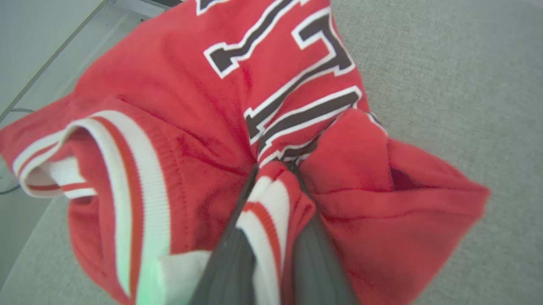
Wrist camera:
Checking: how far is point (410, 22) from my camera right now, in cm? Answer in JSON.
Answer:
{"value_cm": 13.5}
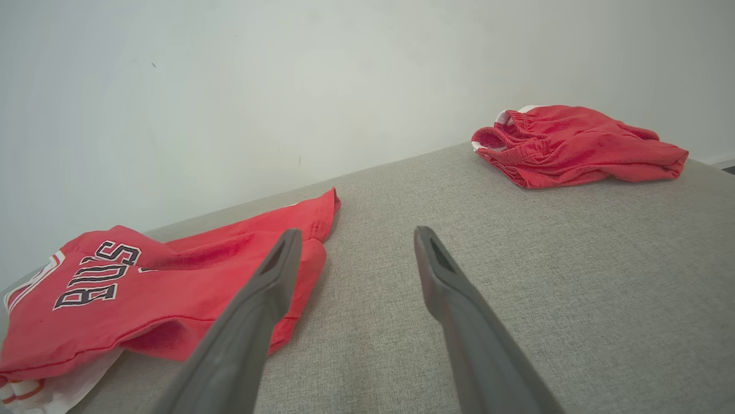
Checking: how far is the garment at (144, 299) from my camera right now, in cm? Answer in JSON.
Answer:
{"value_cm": 24.0}
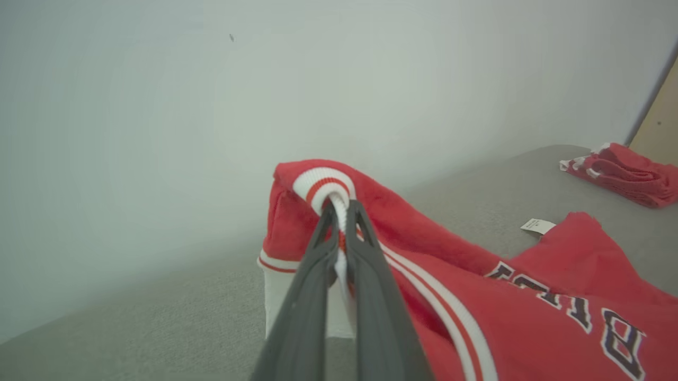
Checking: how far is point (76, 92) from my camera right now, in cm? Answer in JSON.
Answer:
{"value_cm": 30.1}
